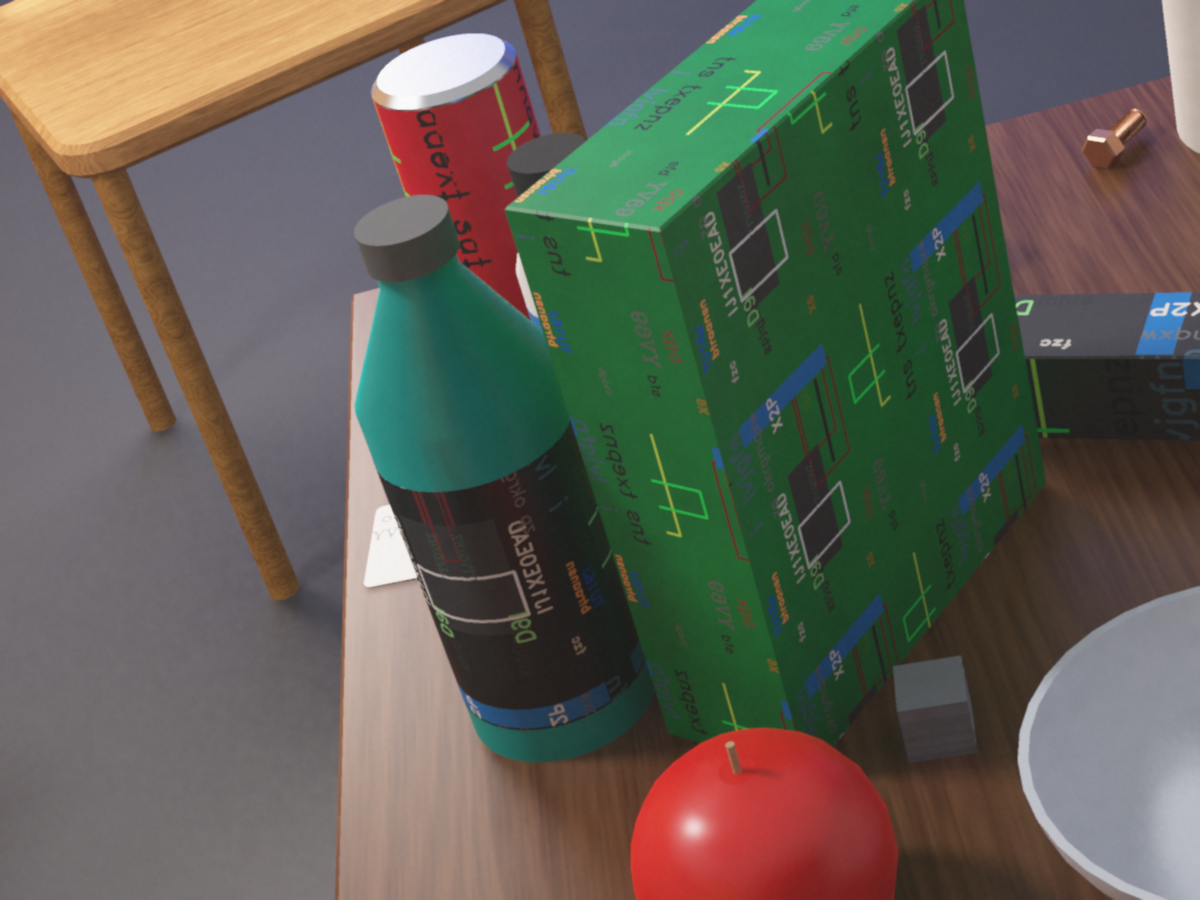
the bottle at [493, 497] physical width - 6.3 centimeters
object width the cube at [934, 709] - 2.3 centimeters
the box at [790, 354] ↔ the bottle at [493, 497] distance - 10.5 centimeters
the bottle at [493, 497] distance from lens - 68.1 centimeters
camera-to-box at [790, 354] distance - 65.2 centimeters
